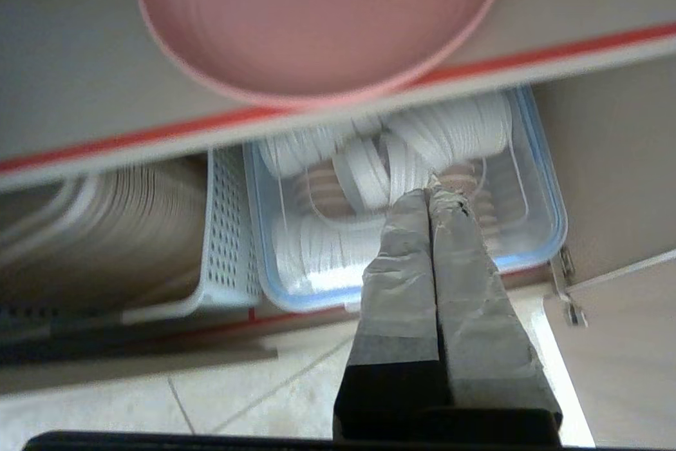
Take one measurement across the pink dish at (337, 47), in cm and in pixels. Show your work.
Real size ~ 14.9 cm
Edges: (161, 47), (456, 47)
Size in pixels = 456 - 161 = 295 px
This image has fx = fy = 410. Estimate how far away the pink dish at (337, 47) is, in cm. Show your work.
Distance = focal length * real size / size in pixels = 410 * 14.9 / 295 = 20.7 cm
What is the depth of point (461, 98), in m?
0.45
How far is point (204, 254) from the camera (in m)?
0.45
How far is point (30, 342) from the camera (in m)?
0.45
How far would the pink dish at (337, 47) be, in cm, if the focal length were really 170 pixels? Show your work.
Distance = focal length * real size / size in pixels = 170 * 14.9 / 295 = 8.6 cm
